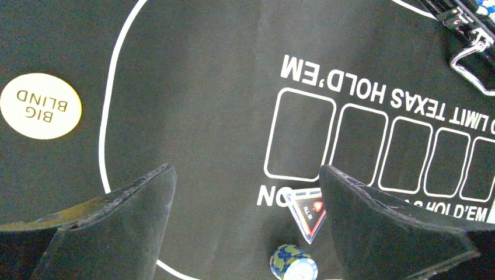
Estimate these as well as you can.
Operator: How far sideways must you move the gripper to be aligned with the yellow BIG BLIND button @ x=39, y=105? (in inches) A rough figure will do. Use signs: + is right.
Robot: -6
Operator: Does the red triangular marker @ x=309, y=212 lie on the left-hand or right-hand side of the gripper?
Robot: right
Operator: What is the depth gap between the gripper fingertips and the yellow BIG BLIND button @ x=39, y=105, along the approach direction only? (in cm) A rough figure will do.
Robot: 6
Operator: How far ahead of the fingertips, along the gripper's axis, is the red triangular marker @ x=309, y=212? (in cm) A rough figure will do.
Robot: 3
